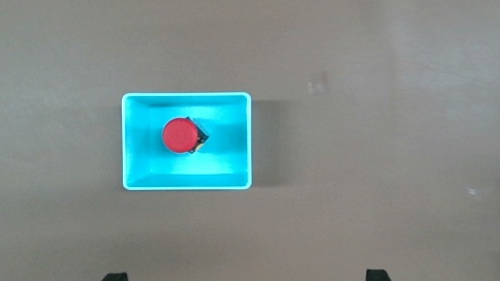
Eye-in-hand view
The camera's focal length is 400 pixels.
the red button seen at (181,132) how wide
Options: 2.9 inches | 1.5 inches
1.5 inches
